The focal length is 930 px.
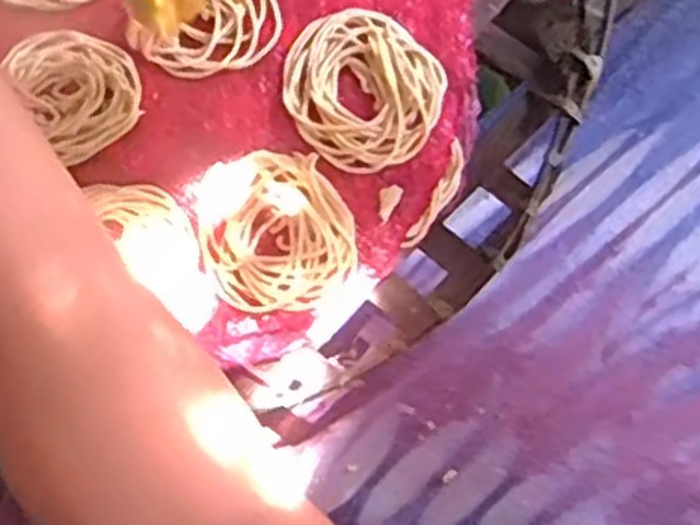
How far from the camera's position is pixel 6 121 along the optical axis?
1.037 feet

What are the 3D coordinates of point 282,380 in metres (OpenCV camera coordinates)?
(-0.030, 0.053, 0.417)

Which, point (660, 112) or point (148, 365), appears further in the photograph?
point (660, 112)

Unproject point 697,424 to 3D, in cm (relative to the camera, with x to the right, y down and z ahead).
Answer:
(17.1, 8.0, 45.8)

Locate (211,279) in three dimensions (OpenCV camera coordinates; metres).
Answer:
(-0.062, 0.008, 0.418)

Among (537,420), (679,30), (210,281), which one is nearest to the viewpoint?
(210,281)

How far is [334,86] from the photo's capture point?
1.451ft

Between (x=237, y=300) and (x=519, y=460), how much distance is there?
163mm

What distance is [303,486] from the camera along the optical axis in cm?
46.9

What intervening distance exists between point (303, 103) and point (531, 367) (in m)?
0.176

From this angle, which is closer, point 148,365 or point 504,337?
point 148,365

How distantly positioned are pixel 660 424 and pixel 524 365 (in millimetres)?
71

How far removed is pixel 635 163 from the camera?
50.1cm

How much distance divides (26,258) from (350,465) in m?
0.226

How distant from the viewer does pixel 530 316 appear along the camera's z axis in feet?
1.590

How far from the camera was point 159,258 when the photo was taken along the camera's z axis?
1.385ft

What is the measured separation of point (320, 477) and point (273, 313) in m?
0.104

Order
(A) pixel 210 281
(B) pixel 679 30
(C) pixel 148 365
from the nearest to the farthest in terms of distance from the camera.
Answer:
1. (C) pixel 148 365
2. (A) pixel 210 281
3. (B) pixel 679 30

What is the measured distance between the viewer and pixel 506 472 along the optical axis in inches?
18.09

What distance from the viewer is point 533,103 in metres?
0.445

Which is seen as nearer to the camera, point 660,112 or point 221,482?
point 221,482

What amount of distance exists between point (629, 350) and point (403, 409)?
0.391 ft

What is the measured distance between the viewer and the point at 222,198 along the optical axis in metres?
0.428
